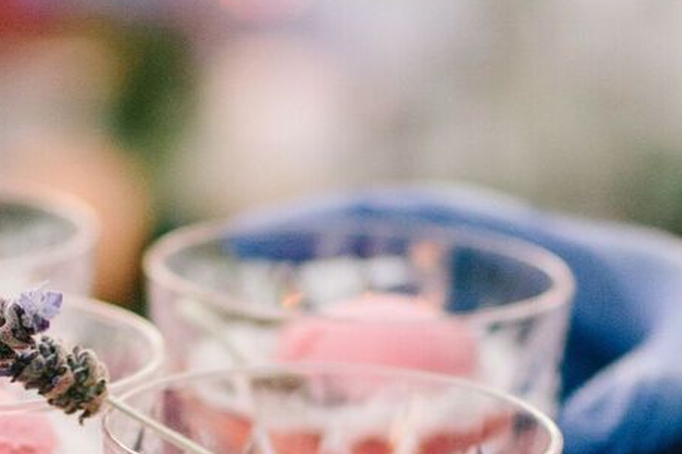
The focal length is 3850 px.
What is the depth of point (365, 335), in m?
0.860
